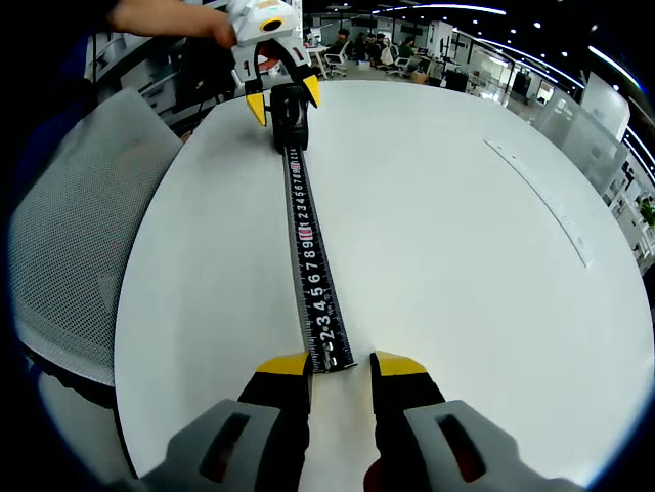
- I need to know which of point (x=418, y=105) and point (x=361, y=122) is farther from the camera. Reply in plain English.
- Measured from the camera, the farther of point (x=418, y=105) and point (x=361, y=122) is point (x=418, y=105).
- In three-dimensional space, how far apart are point (x=361, y=122) and point (x=252, y=326)? Reply in plain English.
- The estimated distance from point (x=252, y=326) to point (x=361, y=122) is 33.1 cm.
- Report the depth value at point (x=463, y=96). Reply in plain English.
- Seen from the camera, point (x=463, y=96) lies at a depth of 53.2 cm.
